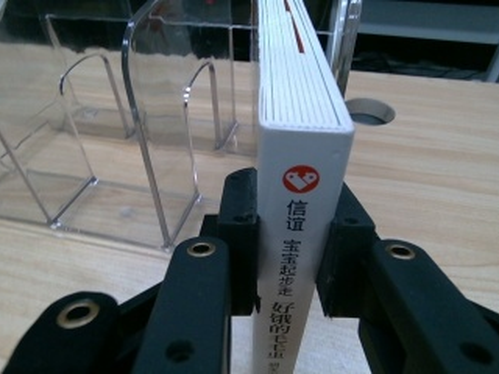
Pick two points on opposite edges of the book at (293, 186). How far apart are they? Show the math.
True size ≈ 1.7 cm
Endpoints: (258, 186), (341, 187)
Apparent size = √((341 - 258)² + (187 - 186)²) = 83 px
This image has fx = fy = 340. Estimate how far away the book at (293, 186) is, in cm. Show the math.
Distance from the camera = focal length × true size / apparent size = 340 × 1.7 / 83 = 7.0 cm
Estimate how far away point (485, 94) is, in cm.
33.5
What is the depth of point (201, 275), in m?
0.06
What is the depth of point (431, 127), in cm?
29.5
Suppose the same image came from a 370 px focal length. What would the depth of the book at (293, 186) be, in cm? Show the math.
Distance from the camera = focal length × true size / apparent size = 370 × 1.7 / 83 = 7.6 cm
